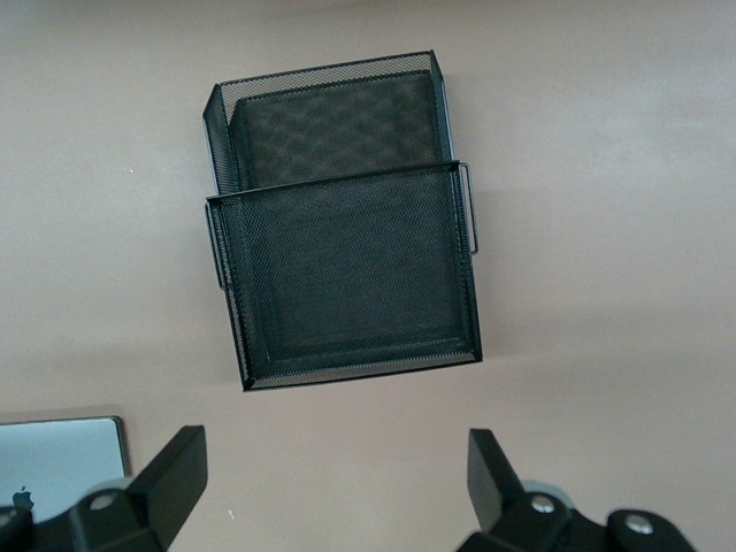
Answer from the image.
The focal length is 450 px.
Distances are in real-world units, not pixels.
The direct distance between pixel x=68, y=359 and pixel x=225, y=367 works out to 22.4 cm.
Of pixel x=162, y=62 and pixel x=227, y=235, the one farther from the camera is pixel x=162, y=62.
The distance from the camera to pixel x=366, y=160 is 57.1 cm.
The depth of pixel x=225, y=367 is 61.4 cm.
